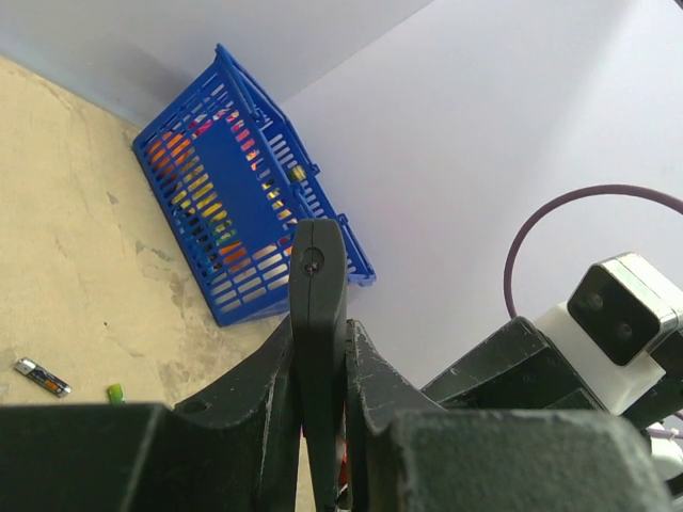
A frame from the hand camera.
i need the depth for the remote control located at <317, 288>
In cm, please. Close to 9.6 centimeters.
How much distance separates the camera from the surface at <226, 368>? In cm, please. Looks like 56.4 centimeters.
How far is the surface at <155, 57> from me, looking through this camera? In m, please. I'd estimate 0.636 meters.
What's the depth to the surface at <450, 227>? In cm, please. The camera is 80.7 centimeters from the surface at <450, 227>.
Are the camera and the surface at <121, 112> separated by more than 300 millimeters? Yes
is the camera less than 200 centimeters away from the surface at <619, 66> Yes
